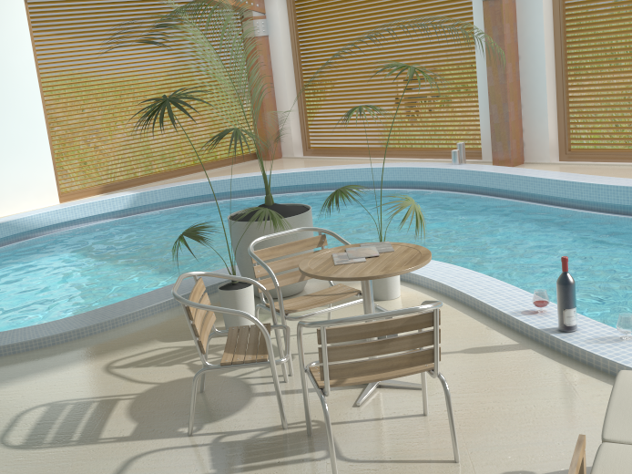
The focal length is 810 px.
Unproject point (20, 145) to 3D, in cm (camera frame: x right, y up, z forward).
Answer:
(-436, 135, 1164)

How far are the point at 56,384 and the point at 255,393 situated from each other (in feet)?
4.40

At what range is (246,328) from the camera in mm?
4485

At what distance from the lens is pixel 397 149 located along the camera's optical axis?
42.8 feet

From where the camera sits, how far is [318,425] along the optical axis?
13.3 feet

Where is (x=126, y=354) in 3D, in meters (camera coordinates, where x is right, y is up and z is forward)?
(-1.27, -0.79, 5.35)

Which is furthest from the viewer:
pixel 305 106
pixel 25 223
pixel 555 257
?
pixel 305 106

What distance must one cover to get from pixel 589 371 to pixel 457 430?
95 cm

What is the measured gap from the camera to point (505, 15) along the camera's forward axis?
10559 millimetres

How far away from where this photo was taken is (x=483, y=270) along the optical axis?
733 centimetres

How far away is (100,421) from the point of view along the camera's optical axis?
171 inches

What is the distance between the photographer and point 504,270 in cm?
727

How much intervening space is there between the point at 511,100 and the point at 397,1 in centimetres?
294

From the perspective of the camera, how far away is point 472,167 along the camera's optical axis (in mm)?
10847

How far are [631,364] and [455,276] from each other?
1.93 meters

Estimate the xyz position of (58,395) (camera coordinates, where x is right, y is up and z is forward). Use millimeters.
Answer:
(-1545, -950, 4760)

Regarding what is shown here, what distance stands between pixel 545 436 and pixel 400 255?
1.14m

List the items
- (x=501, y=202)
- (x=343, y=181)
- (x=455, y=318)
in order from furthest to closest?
(x=343, y=181)
(x=501, y=202)
(x=455, y=318)

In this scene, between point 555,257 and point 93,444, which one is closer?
point 93,444

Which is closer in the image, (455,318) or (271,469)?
(271,469)

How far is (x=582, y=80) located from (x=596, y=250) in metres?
3.98

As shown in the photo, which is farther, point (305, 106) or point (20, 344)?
point (305, 106)

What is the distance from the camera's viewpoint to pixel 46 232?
37.2 ft
